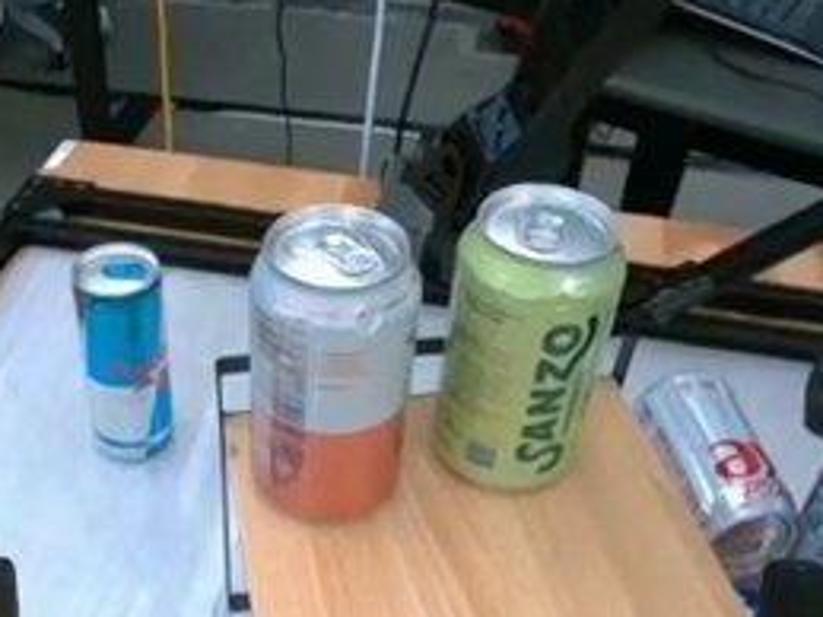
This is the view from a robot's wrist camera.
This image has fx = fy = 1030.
How about the silver-and-orange can near 328,360, does it exceed 10 cm across?
(A) Yes
(B) No
Answer: (B) No
longest dimension the silver-and-orange can near 328,360
(A) 25.8 cm
(B) 13.0 cm
Answer: (B) 13.0 cm
The green can near 535,341 width?
(A) 2.1 cm
(B) 3.5 cm
(C) 5.8 cm
(D) 9.6 cm
Answer: (C) 5.8 cm
How much distance separates the camera from the green can near 535,341?
(A) 132.7 cm
(B) 21.5 cm
(C) 72.3 cm
(D) 39.4 cm
Answer: (D) 39.4 cm
how far is it the silver-and-orange can near 328,360 to the green can near 535,341
(A) 4.6 cm
(B) 8.2 cm
Answer: (B) 8.2 cm
How long is the green can near 535,341, measured along its longest visible side?
(A) 6.1 cm
(B) 13.0 cm
Answer: (B) 13.0 cm
